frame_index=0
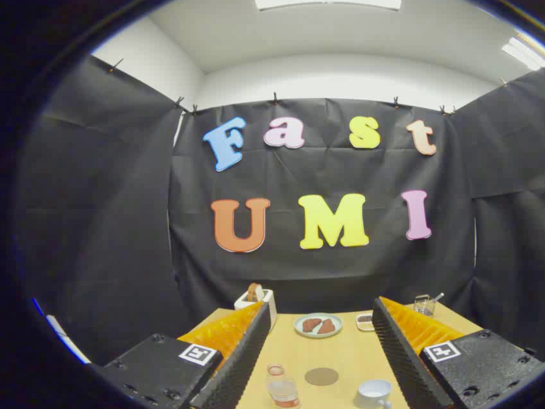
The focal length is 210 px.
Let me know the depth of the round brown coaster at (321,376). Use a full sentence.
The round brown coaster at (321,376) sits 0.369 m from the camera.

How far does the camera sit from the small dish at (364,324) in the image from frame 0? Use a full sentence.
The image puts the small dish at (364,324) in the image from frame 0 at a depth of 0.638 m.

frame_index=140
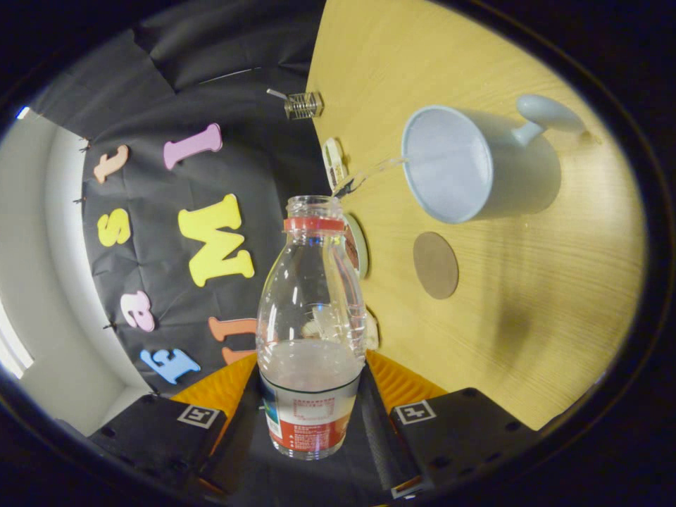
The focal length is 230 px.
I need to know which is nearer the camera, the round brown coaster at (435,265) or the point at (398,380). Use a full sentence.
Between the round brown coaster at (435,265) and the point at (398,380), the one that comes first in depth is the point at (398,380).

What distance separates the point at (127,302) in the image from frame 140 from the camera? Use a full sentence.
The camera sees the point at (127,302) in the image from frame 140 at a depth of 0.757 m.

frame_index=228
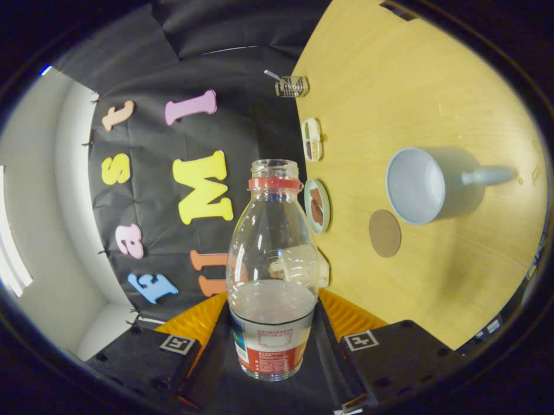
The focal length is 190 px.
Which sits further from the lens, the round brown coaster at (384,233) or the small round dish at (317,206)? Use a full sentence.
Measured from the camera, the farther of the small round dish at (317,206) and the round brown coaster at (384,233) is the small round dish.

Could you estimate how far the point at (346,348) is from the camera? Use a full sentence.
From the viewpoint of this photo, the point at (346,348) is 0.060 m away.

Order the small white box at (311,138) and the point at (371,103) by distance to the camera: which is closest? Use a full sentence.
Between the point at (371,103) and the small white box at (311,138), the nearer to the camera turns out to be the point at (371,103).

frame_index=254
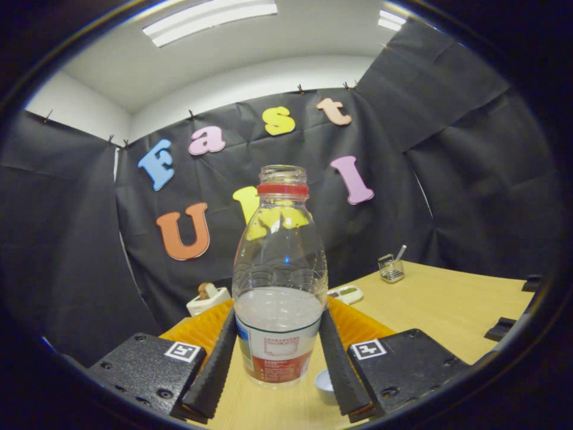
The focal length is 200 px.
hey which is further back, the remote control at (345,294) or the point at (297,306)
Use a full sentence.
Of the remote control at (345,294) and the point at (297,306), the camera is farther from the remote control at (345,294).

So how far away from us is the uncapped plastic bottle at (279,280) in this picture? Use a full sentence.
The uncapped plastic bottle at (279,280) has a depth from the camera of 0.097 m.

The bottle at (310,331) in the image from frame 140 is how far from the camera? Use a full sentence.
Measured from the camera, the bottle at (310,331) in the image from frame 140 is 0.097 m away.

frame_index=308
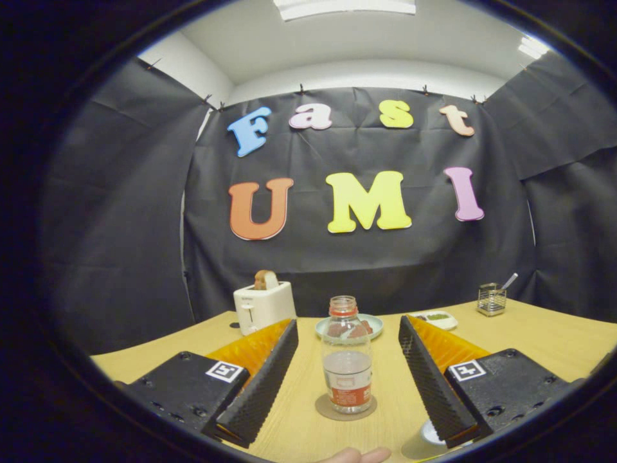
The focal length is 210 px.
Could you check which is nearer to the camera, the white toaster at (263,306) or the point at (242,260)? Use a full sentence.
Of the two, the white toaster at (263,306) and the point at (242,260), the one nearest the camera is the white toaster at (263,306).

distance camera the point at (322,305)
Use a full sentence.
By my estimate, the point at (322,305) is 0.743 m from the camera.

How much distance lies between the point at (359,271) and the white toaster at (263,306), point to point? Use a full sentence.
The segment joining the point at (359,271) and the white toaster at (263,306) has a length of 0.394 m.

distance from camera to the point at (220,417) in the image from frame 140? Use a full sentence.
From where the picture was taken, the point at (220,417) in the image from frame 140 is about 0.058 m away.

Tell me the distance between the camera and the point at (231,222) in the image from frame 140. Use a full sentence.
The point at (231,222) in the image from frame 140 appears at a camera distance of 0.766 m.

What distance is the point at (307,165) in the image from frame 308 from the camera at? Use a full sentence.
The camera sees the point at (307,165) in the image from frame 308 at a depth of 0.899 m.

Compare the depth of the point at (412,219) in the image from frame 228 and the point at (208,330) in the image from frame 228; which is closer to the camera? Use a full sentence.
Of the point at (412,219) in the image from frame 228 and the point at (208,330) in the image from frame 228, the camera is closer to the point at (208,330) in the image from frame 228.

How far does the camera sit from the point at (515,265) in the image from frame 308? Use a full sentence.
The point at (515,265) in the image from frame 308 is at a depth of 0.608 m.

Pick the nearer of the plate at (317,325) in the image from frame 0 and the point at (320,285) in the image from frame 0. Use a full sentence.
Weighing the plate at (317,325) in the image from frame 0 against the point at (320,285) in the image from frame 0 for camera distance, the nearer is the plate at (317,325) in the image from frame 0.

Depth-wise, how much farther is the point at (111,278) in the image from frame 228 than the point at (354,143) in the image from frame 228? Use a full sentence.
How much farther the point at (111,278) in the image from frame 228 is than the point at (354,143) in the image from frame 228 from the camera: 0.588 m.

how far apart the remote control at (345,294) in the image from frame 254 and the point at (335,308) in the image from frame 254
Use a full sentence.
The segment joining the remote control at (345,294) in the image from frame 254 and the point at (335,308) in the image from frame 254 has a length of 0.577 m.

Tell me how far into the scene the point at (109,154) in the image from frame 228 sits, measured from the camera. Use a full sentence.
The distance between the lens and the point at (109,154) in the image from frame 228 is 0.800 m.

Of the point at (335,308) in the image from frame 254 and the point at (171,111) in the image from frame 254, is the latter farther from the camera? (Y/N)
Y

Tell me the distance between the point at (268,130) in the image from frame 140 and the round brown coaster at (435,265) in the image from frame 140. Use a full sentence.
The Euclidean distance from the point at (268,130) in the image from frame 140 to the round brown coaster at (435,265) in the image from frame 140 measures 0.798 m.

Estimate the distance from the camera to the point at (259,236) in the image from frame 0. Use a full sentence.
Relative to the camera, the point at (259,236) in the image from frame 0 sits at a depth of 1.019 m.

